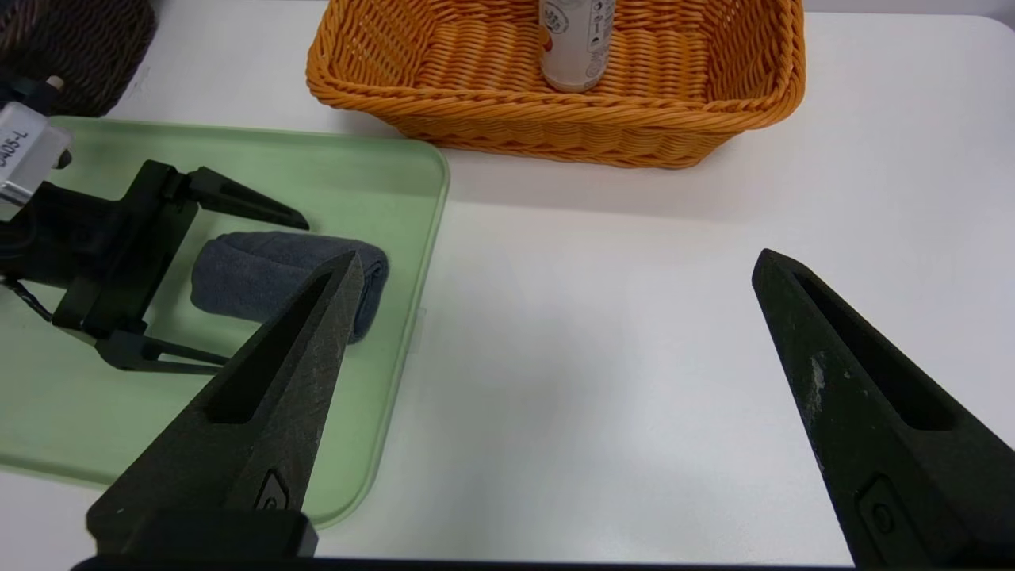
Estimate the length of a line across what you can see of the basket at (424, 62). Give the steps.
True size ≈ 29.0 cm
Opposite edges: (308, 83), (803, 83)
Size in the image = 803 - 308 = 495 px
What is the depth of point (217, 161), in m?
0.409
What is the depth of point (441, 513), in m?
0.288
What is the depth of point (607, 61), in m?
0.404
